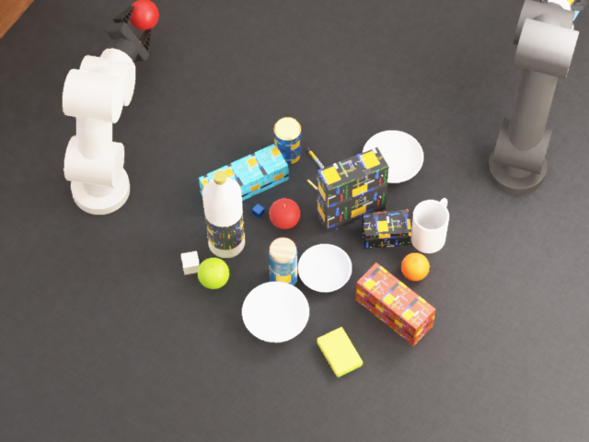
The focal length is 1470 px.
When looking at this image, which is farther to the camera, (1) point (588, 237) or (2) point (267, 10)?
(2) point (267, 10)

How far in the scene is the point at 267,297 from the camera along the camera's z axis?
11.423ft

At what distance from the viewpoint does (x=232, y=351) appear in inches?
135.04

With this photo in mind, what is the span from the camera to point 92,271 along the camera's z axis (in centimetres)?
353.6

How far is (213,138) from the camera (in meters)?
3.718

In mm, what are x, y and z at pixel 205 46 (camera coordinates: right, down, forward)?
(-233, -457, 3858)

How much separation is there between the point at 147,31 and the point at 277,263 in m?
0.773

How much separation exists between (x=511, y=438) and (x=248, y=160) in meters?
0.920

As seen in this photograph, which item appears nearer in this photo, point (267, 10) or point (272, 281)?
point (272, 281)

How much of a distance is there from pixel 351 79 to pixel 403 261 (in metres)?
0.569

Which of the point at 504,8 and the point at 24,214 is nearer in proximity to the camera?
the point at 24,214

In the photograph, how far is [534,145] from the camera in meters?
3.502

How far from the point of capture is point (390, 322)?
3.435 m

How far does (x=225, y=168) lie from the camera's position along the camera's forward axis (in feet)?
11.786

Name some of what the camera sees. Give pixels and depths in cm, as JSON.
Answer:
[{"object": "bowl", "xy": [325, 268], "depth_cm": 353.0}]

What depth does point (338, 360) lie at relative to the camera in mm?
3389

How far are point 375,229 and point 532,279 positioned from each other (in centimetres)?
39.4

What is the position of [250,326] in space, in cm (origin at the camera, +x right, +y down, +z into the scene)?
(-10.2, 24.6, 343.3)
